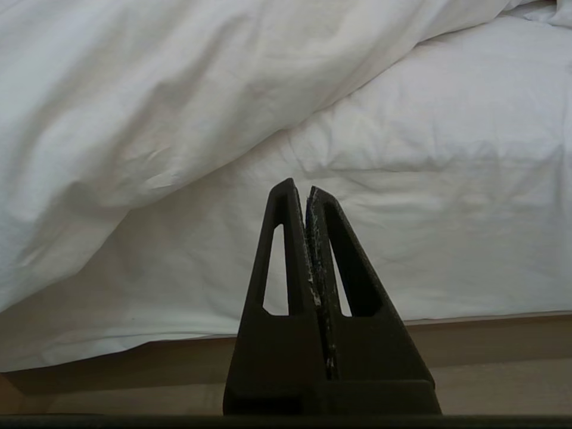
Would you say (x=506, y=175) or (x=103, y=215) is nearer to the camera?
(x=103, y=215)

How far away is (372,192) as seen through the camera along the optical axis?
38.1cm

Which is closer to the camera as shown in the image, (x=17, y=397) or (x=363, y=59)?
(x=363, y=59)

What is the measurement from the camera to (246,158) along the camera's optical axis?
1.135 feet

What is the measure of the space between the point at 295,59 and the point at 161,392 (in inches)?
25.33

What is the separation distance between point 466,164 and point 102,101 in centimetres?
31.6

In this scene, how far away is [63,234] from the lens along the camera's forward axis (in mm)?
243

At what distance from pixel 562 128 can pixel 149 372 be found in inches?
26.88

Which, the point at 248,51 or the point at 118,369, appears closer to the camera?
the point at 248,51

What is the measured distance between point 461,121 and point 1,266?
15.26 inches

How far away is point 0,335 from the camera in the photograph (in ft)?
1.339

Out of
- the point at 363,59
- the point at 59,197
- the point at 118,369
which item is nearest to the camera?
the point at 59,197

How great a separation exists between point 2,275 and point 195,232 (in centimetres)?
17.9

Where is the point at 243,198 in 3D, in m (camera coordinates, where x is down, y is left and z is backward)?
(-0.015, 0.040, -0.365)

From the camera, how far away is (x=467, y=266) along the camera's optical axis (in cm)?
44.0

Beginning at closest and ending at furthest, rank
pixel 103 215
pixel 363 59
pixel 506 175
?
1. pixel 103 215
2. pixel 363 59
3. pixel 506 175

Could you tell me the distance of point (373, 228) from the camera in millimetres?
400

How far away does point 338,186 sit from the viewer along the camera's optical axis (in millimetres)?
377

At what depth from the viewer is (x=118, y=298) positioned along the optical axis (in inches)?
17.26

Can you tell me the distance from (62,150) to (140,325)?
0.290 meters

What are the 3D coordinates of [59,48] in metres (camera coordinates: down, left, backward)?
(-0.104, 0.142, -0.238)

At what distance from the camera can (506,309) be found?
0.476m

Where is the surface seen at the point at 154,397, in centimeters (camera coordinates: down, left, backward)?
(33.3, 24.1, -69.6)
